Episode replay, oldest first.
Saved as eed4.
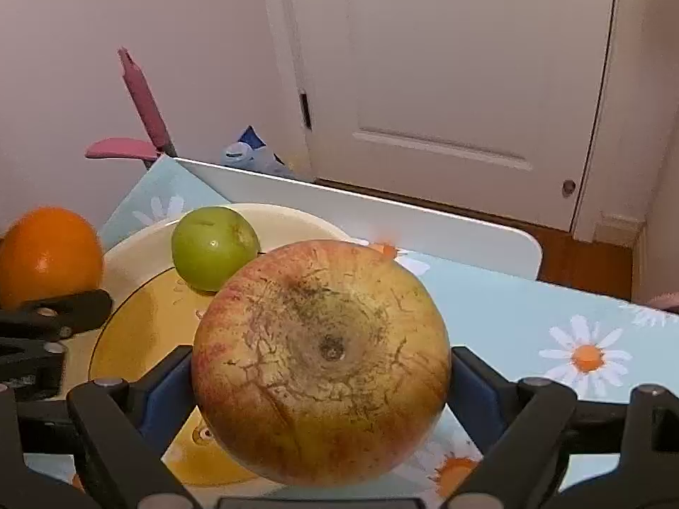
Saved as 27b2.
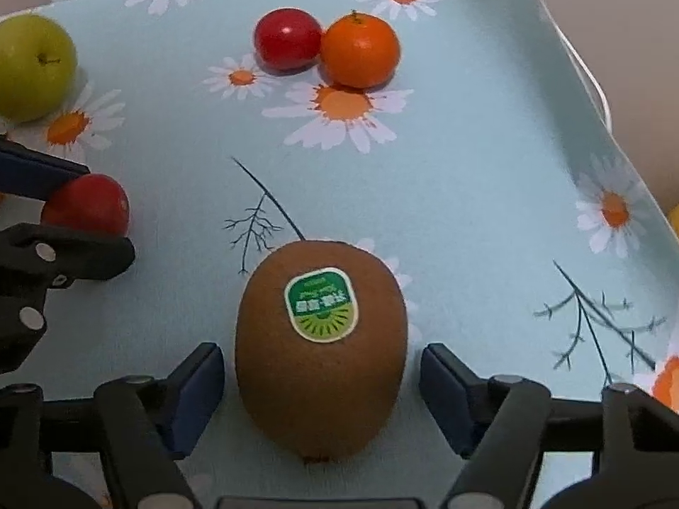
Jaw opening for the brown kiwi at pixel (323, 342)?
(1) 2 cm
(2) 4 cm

2

